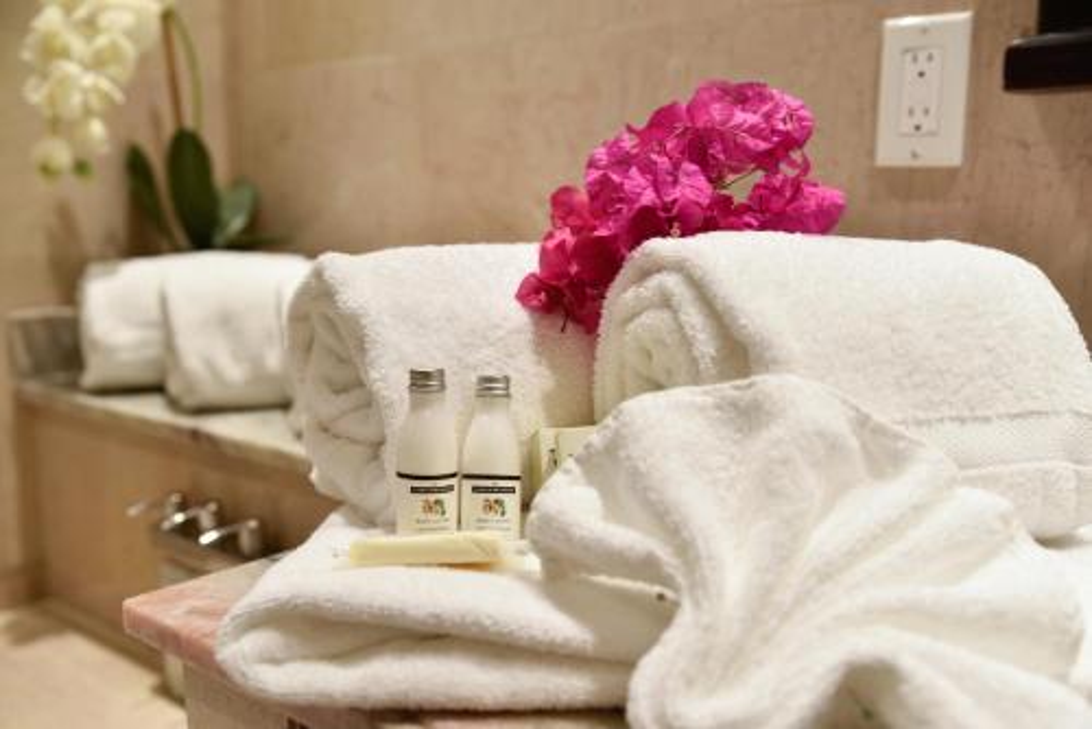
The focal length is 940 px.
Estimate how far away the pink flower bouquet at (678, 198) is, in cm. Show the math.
Endpoints: (517, 291), (811, 165)
Real size ≈ 21.4 cm
Size in the image = sqrt((811 - 517)^2 + (291 - 165)^2) = 320 px
Distance = focal length * real size / size in the image = 940 * 21.4 / 320 = 62.9 cm
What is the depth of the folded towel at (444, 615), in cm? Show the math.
Endpoints: (238, 600), (627, 697)
Real size ≈ 18.0 cm
Size in the image = sqrt((627 - 238)^2 + (697 - 600)^2) = 401 px
Distance = focal length * real size / size in the image = 940 * 18.0 / 401 = 42.2 cm
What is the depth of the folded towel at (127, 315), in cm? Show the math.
Endpoints: (120, 260), (124, 389)
Real size ≈ 15.6 cm
Size in the image = sqrt((124 - 120)^2 + (389 - 260)^2) = 129 px
Distance = focal length * real size / size in the image = 940 * 15.6 / 129 = 113.7 cm
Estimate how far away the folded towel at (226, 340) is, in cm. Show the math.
Endpoints: (235, 252), (235, 409)
Real size ≈ 17.9 cm
Size in the image = 409 - 252 = 157 px
Distance = focal length * real size / size in the image = 940 * 17.9 / 157 = 107.2 cm
